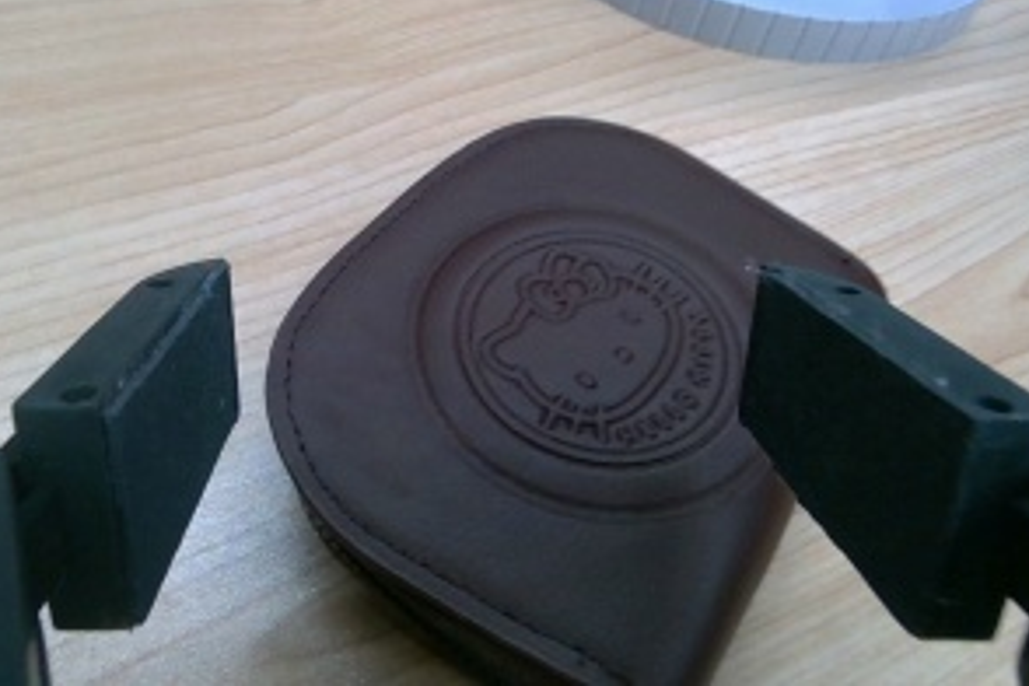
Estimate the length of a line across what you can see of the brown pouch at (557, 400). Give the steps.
Actual size ~ 8.5 cm
Endpoints: (319, 276), (785, 519)
Size in the image = sqrt((785 - 319)**2 + (519 - 276)**2) = 526 px
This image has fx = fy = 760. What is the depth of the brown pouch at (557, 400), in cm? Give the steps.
Distance = focal length * actual size / size in the image = 760 * 8.5 / 526 = 12.3 cm
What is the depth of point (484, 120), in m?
0.212
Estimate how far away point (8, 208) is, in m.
0.178
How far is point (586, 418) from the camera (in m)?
0.123
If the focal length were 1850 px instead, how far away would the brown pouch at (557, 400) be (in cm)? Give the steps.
Distance = focal length * actual size / size in the image = 1850 * 8.5 / 526 = 29.9 cm
